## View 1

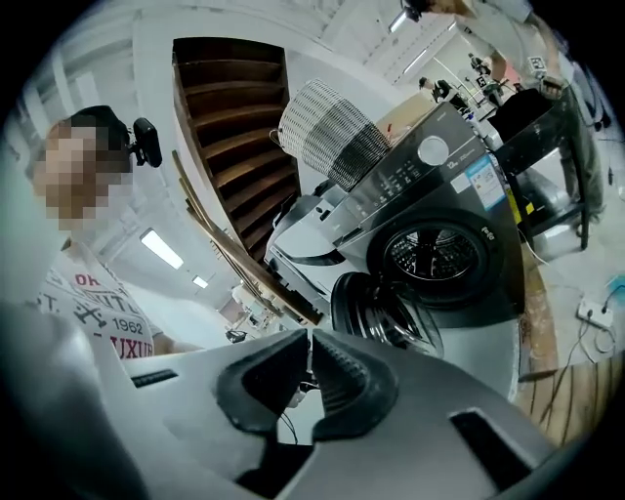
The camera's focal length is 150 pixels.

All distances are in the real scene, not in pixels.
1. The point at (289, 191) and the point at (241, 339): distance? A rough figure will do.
Approx. 3.2 m
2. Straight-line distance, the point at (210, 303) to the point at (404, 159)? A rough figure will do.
Approx. 4.7 m
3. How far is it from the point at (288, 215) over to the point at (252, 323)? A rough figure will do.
Approx. 3.7 m
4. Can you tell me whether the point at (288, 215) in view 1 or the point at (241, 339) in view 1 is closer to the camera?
The point at (288, 215) in view 1
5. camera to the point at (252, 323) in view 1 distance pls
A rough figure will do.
Approx. 3.6 m
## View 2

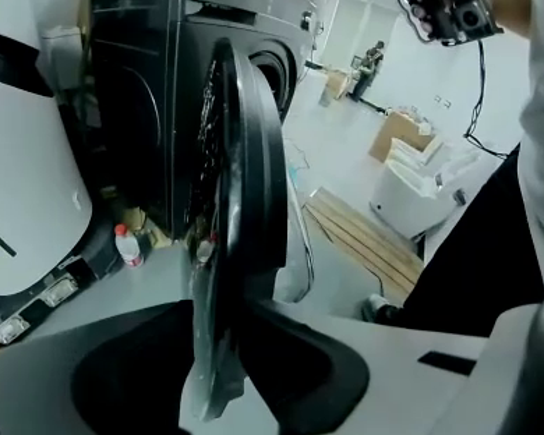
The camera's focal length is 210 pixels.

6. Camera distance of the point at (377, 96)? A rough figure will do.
Approx. 4.5 m
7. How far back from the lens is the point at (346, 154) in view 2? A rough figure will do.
Approx. 2.5 m
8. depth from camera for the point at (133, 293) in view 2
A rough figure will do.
Approx. 0.6 m
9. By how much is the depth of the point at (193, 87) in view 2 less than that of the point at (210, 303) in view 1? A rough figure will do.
3.1 m
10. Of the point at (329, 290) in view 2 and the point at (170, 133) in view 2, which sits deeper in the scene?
The point at (329, 290) in view 2
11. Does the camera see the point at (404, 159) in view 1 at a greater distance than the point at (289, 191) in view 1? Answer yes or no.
No
